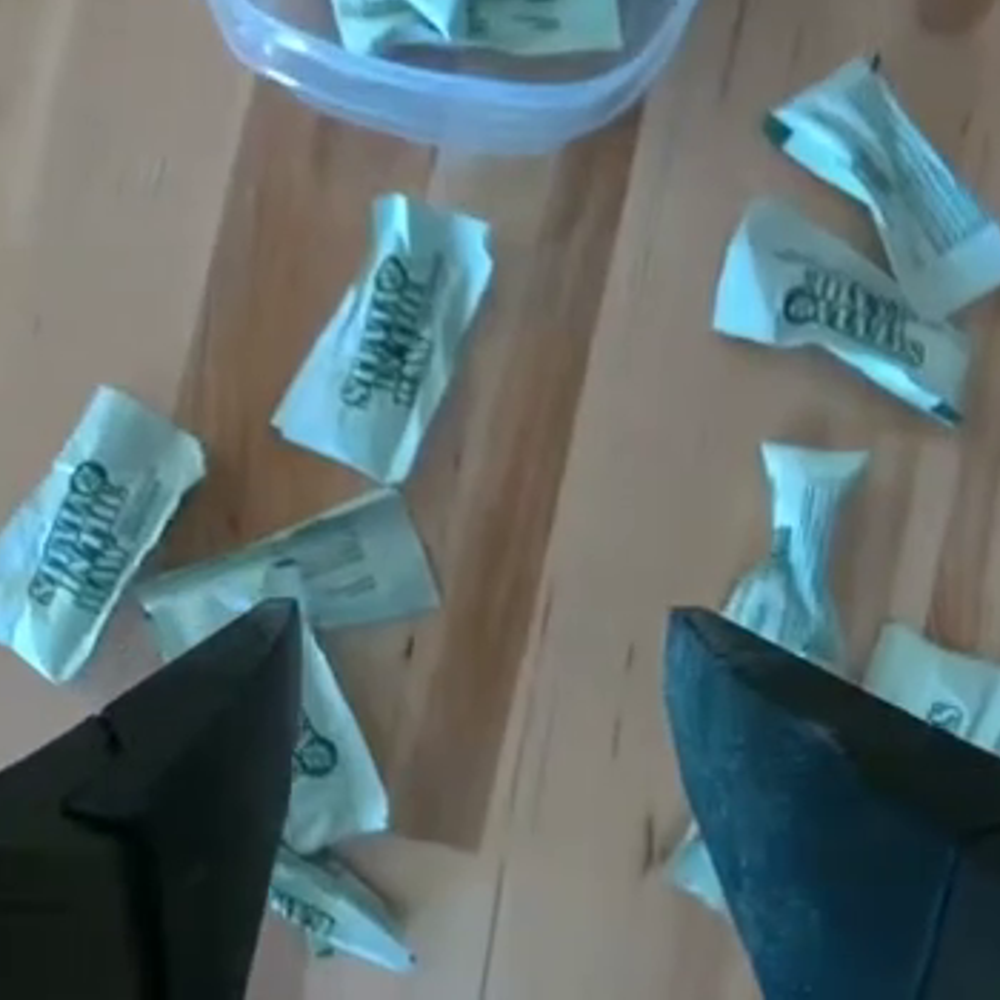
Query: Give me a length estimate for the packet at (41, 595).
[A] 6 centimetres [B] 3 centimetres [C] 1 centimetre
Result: [A]
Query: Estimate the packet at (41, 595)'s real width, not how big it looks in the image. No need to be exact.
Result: 3 centimetres
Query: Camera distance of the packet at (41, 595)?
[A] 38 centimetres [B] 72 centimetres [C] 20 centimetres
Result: [C]
